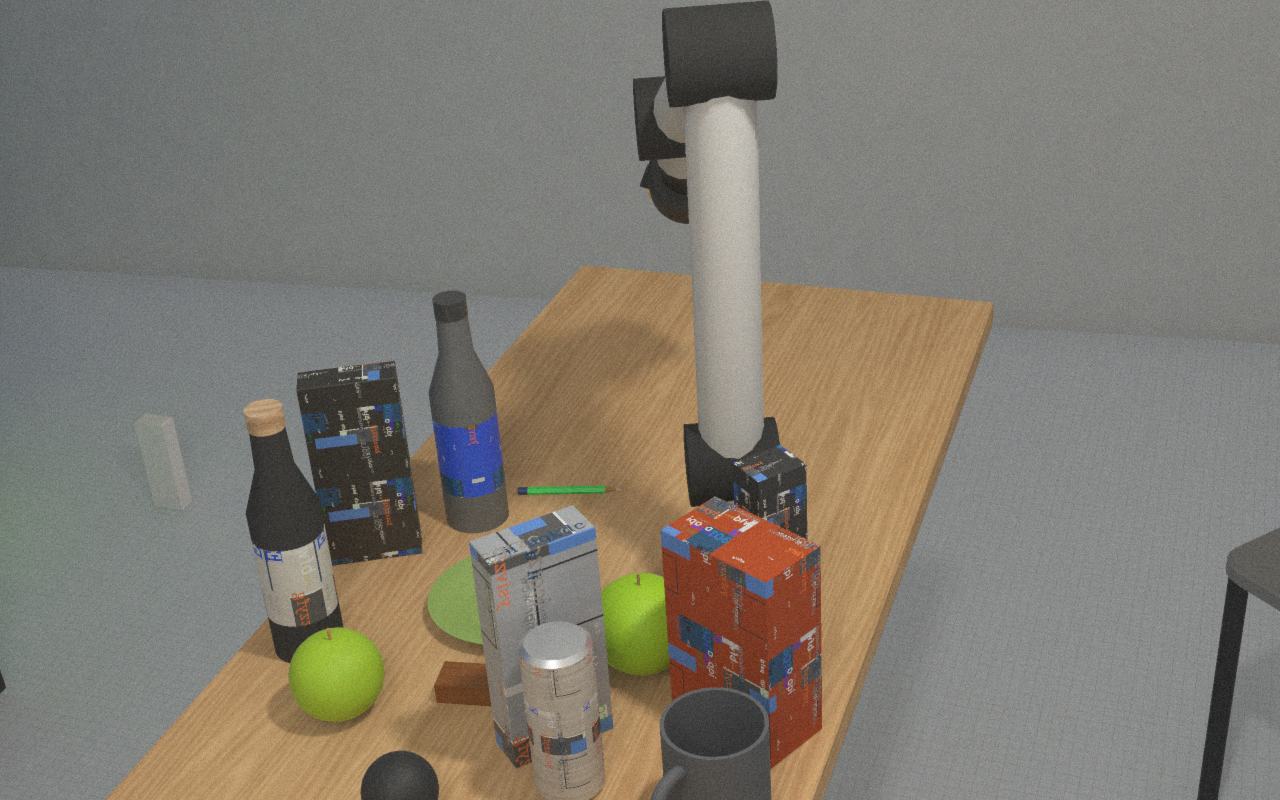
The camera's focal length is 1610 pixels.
[INFO] the box at [360, 461] camera range: 4.7 feet
[INFO] the block at [463, 684] camera range: 4.2 feet
[INFO] pixel [735, 662] camera range: 3.9 feet
[INFO] pixel [674, 792] camera range: 3.7 feet
